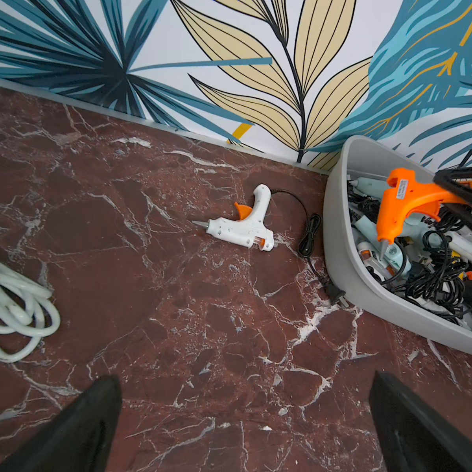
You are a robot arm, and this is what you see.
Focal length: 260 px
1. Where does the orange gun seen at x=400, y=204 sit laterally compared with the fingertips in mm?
The sideways correction needed to align the end effector with the orange gun seen at x=400, y=204 is 204 mm to the right.
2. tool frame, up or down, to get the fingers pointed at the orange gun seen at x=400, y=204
In the end effector's frame, the vertical direction toward the orange gun seen at x=400, y=204 is down.
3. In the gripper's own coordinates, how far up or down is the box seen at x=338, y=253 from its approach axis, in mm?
The TCP, moving up or down in the gripper frame to center on the box seen at x=338, y=253, needs to go 117 mm down.
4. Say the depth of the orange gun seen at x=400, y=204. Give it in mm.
Along the camera's viewing axis, the orange gun seen at x=400, y=204 is 348 mm out.
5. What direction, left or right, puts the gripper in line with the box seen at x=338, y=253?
Horizontally, the box seen at x=338, y=253 is offset from the gripper to the right.
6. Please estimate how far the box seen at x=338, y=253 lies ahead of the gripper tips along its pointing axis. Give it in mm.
Moving straight along its axis, the tool tip reaches the level of the box seen at x=338, y=253 after 282 mm.
